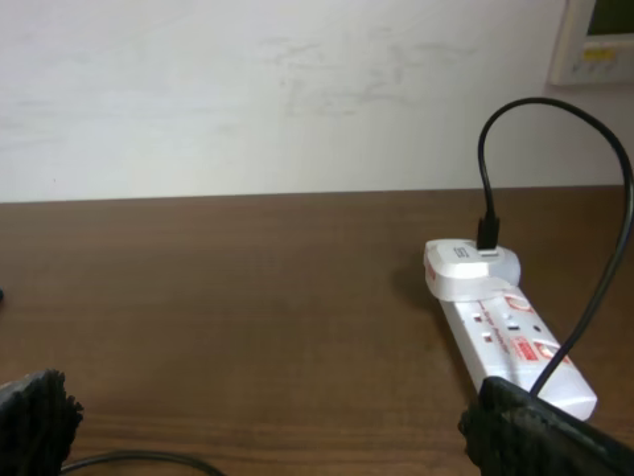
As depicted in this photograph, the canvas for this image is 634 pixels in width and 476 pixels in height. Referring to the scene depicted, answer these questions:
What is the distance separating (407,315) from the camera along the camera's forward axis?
0.390m

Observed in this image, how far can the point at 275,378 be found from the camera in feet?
1.059

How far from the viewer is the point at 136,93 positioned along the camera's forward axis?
1.829 feet

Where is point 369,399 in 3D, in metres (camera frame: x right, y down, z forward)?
(0.036, 0.114, 0.308)

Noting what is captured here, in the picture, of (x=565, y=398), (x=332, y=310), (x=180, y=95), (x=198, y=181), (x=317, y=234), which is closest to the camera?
(x=565, y=398)

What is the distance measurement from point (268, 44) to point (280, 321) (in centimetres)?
35.8

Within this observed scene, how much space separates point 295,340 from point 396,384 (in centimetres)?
8.8

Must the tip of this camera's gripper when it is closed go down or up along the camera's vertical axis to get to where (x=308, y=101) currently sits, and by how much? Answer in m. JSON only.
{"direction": "up", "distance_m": 0.218}

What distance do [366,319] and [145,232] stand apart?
1.007ft

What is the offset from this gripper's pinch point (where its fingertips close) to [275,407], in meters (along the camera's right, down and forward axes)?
(-0.020, 0.085, 0.205)

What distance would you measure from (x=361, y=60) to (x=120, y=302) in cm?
41.0

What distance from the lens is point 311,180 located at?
63.0 cm

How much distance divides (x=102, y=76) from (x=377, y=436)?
54.1 cm

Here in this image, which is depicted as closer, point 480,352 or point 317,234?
point 480,352

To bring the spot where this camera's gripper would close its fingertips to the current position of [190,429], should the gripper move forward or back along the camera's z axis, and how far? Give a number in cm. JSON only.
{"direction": "forward", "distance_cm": 18.8}

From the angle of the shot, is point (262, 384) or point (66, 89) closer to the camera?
point (262, 384)

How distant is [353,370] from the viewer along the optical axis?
332 millimetres

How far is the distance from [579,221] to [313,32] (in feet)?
1.309

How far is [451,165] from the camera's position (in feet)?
2.061

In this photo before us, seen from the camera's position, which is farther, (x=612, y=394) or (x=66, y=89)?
(x=66, y=89)

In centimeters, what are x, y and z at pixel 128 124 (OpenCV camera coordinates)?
(-26.4, -15.9, 57.7)

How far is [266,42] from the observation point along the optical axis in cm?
53.7

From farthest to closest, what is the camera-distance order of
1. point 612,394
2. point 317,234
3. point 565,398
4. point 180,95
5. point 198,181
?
1. point 198,181
2. point 180,95
3. point 317,234
4. point 612,394
5. point 565,398

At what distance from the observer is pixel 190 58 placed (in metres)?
0.541

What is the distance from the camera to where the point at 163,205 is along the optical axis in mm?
600

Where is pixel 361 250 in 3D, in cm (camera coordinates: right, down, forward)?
(4.8, 1.4, 48.7)

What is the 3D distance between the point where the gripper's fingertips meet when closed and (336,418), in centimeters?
21.9
